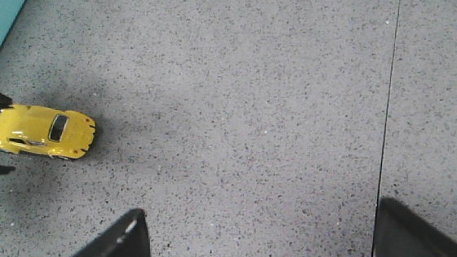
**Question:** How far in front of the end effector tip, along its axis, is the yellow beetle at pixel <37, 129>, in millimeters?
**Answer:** 241

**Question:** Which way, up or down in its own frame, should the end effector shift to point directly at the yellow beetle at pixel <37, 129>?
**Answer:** down

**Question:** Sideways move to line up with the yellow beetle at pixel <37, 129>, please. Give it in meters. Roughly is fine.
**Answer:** left by 0.20

